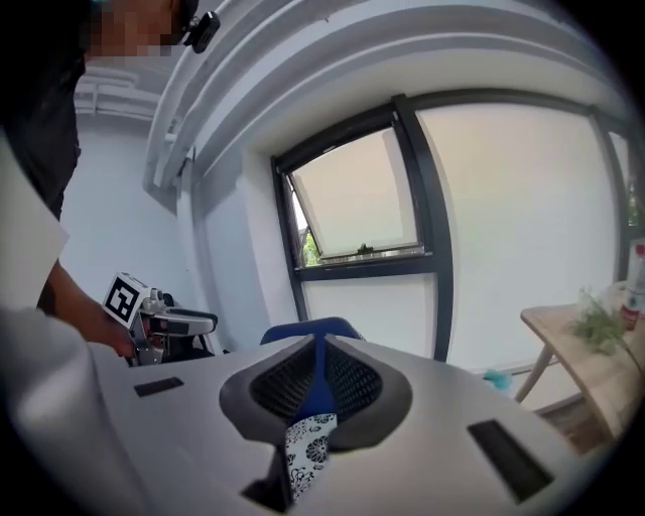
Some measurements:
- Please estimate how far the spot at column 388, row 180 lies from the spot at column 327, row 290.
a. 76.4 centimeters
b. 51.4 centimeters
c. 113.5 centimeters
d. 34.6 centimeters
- a
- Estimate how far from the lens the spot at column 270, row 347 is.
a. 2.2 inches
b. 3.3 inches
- b
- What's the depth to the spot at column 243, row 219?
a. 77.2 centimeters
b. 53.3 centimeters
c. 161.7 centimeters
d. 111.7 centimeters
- a
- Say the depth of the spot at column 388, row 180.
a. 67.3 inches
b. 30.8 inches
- b
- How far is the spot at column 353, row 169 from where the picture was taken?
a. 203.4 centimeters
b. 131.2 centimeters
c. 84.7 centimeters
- c
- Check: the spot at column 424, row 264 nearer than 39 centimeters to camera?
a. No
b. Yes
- a
